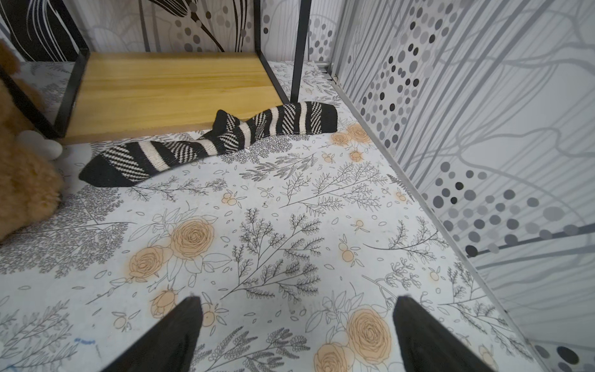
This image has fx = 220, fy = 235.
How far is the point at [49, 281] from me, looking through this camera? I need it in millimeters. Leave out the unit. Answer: 175
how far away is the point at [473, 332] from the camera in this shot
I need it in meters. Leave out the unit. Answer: 0.21
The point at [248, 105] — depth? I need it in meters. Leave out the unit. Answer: 0.35
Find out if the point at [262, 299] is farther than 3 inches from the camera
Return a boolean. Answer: true
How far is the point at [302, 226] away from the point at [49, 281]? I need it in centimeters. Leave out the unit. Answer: 22
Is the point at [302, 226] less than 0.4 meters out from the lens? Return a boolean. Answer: true
